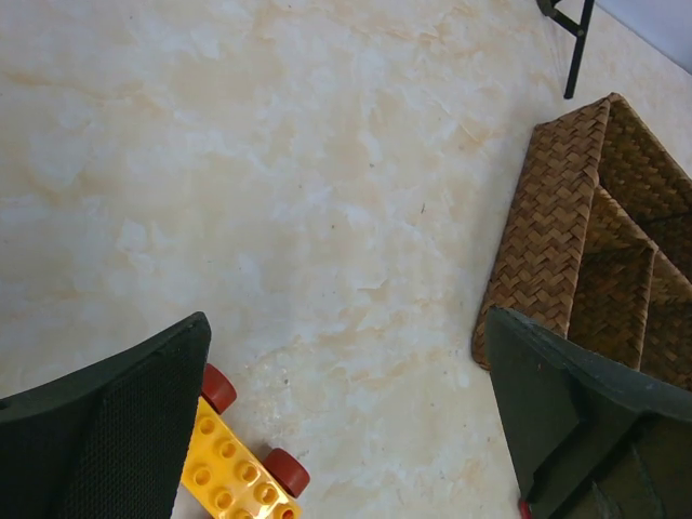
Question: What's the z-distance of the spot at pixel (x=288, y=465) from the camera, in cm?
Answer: Around 24.9 cm.

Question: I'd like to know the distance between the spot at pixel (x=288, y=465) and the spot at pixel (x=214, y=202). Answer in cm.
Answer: Around 15.3 cm.

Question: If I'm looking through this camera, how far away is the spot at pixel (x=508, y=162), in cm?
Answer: Around 43.1 cm.

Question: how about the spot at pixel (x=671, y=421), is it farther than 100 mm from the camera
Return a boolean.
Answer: False

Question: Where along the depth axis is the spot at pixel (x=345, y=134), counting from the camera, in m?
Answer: Around 0.335 m.

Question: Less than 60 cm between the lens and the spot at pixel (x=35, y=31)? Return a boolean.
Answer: True

